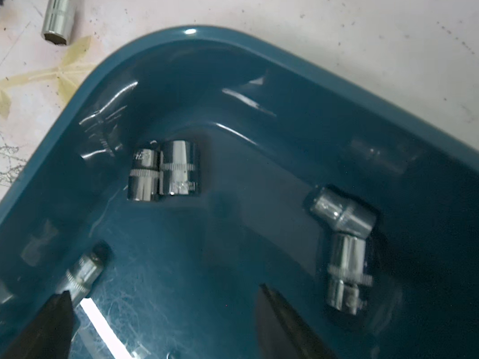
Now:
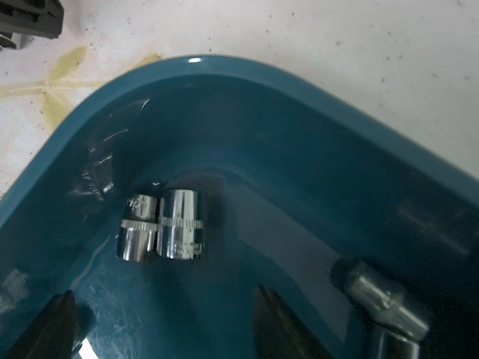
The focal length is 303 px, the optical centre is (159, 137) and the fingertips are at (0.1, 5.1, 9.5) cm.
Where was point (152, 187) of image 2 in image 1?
[152, 144]
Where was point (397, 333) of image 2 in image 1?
[349, 235]
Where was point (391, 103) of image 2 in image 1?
[347, 62]
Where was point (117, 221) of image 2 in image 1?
[126, 172]
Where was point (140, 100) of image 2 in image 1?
[137, 65]
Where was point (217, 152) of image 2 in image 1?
[206, 111]
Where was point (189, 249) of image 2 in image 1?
[184, 186]
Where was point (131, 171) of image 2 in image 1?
[135, 132]
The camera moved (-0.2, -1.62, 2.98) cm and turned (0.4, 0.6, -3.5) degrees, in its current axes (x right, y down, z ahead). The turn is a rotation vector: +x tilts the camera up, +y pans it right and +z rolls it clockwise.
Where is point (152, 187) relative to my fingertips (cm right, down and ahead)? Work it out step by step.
Same point in image 1: (152, 144)
Lens distortion: small
Without the rotation = (152, 144) rotated by (-0.4, -0.6, 3.5) degrees = (148, 146)
Disparity in y = 146 - 187 = -41 px
Pixels from centre = 146 - 137 = 9 px
Depth = (focal length * move down - pixels from centre * move ahead) / disparity = (303 * (-1.62) - 9 * 2.98) / (-41) = (-490.86 - 26.82) / (-41) = -517.68 / (-41) = 12.6 cm
Right of the camera = (x - centre x) * depth / focal length = (152 - 159) * 12.6 / 303 = -0.3 cm
Down from the camera = (y - centre y) * depth / focal length = (187 - 137) * 12.6 / 303 = 2.1 cm
From the fingertips = (right, down, depth) - fingertips = (-0.3, 2.1, 12.6) - (0.1, 5.1, 9.5) = (-0.4, -3.0, 3.1) cm
Is that point where the fingertips would close? no
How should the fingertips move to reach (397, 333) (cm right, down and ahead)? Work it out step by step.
Same point in image 1: (349, 235)
Lens distortion: small
Without the rotation = (349, 235) rotated by (-0.4, -0.6, 3.5) degrees = (339, 248)
Disparity in y = 248 - 333 = -85 px
Pixels from centre = 248 - 137 = 111 px
Depth = (focal length * move down - pixels from centre * move ahead) / disparity = (303 * (-1.62) - 111 * 2.98) / (-85) = (-490.86 - 330.78) / (-85) = -821.64 / (-85) = 9.7 cm
Right of the camera: about 7.6 cm
Down from the camera: about 5.9 cm
From the fingertips = (right, down, depth) - fingertips = (7.6, 5.9, 9.7) - (0.1, 5.1, 9.5) = (7.5, 0.8, 0.2) cm
Is that point where the fingertips would close? no
